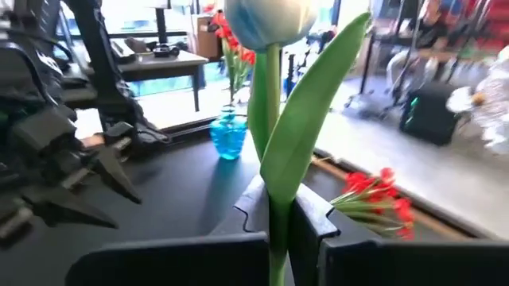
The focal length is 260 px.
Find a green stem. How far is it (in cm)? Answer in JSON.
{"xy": [273, 48], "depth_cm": 9.9}
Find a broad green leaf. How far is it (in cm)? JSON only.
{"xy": [285, 162], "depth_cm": 8.6}
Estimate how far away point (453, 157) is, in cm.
266.0
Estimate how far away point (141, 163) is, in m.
0.627
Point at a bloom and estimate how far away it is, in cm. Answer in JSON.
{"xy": [269, 22], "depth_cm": 9.5}
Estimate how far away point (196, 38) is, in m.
2.265
